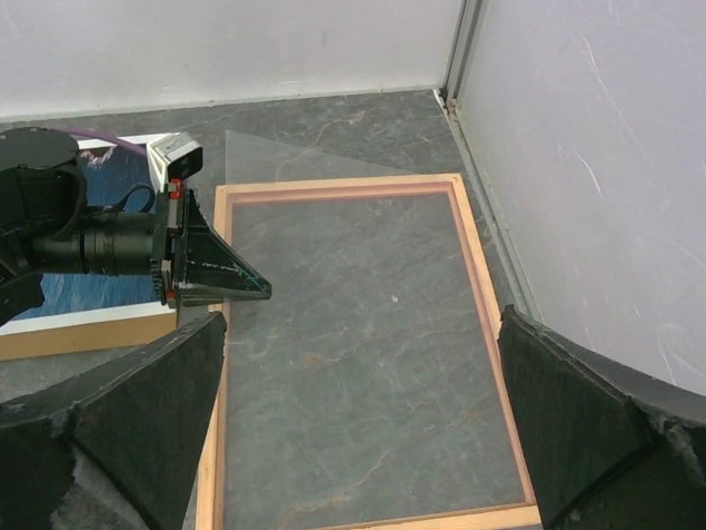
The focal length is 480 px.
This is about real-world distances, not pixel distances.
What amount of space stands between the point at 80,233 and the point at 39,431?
0.38 meters

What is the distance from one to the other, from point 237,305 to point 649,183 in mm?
444

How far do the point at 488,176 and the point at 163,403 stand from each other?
672 millimetres

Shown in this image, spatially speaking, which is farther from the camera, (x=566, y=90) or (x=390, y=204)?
(x=390, y=204)

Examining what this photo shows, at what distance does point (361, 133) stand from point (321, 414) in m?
0.43

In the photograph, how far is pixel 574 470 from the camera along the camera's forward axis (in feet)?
0.31

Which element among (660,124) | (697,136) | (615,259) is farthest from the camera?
(615,259)

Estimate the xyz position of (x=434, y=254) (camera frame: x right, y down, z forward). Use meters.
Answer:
(0.106, -0.014, 0.623)

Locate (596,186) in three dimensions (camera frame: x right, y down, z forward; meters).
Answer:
(0.244, -0.079, 0.473)

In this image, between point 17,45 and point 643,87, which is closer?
point 643,87

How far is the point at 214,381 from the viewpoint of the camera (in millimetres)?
139

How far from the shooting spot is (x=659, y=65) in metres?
0.38

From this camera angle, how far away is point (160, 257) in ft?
1.30

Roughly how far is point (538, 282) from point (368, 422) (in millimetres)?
288

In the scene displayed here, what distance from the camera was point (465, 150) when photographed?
72.7 centimetres

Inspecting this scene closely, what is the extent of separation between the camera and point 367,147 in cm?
71.9

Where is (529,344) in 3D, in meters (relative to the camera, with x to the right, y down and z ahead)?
(0.045, 0.020, 0.120)

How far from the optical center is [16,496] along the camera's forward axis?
62 mm

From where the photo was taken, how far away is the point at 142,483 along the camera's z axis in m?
0.10

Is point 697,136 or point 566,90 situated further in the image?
point 566,90

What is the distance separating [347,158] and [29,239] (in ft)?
1.42

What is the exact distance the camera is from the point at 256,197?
65.1cm

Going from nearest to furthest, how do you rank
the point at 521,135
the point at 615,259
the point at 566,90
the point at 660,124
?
the point at 660,124, the point at 615,259, the point at 566,90, the point at 521,135
